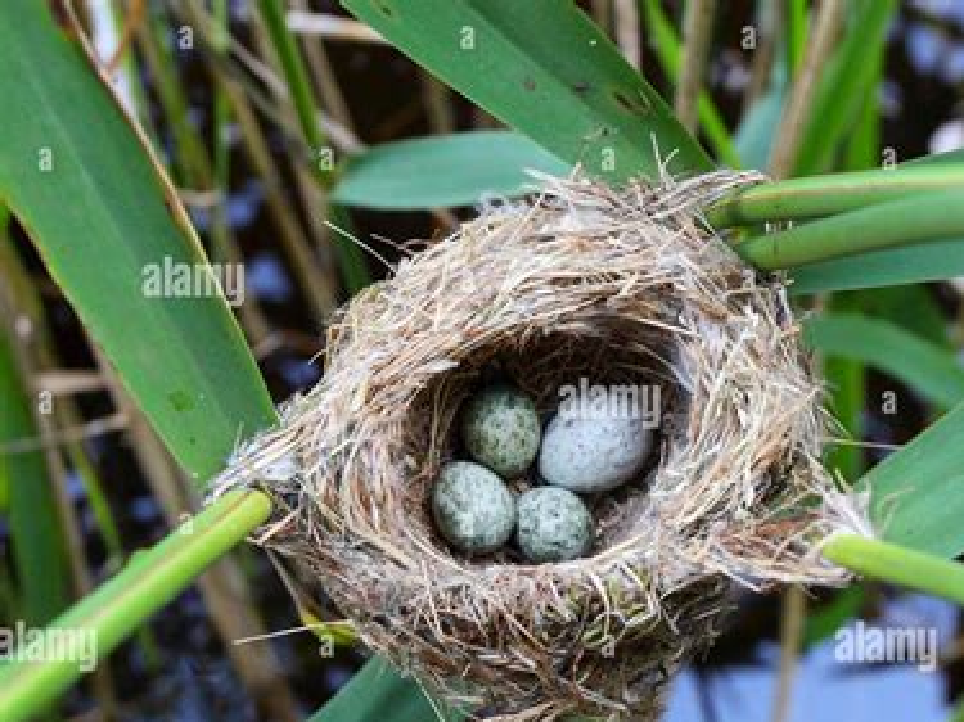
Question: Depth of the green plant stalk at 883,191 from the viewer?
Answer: 35.6 centimeters

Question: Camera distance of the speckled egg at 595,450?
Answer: 46.2 centimeters

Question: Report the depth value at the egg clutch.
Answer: 48.7 centimeters

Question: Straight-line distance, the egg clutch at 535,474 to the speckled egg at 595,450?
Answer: 2.8 centimeters

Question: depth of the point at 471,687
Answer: 41.3 centimeters

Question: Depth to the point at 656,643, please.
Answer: 40.9 centimeters

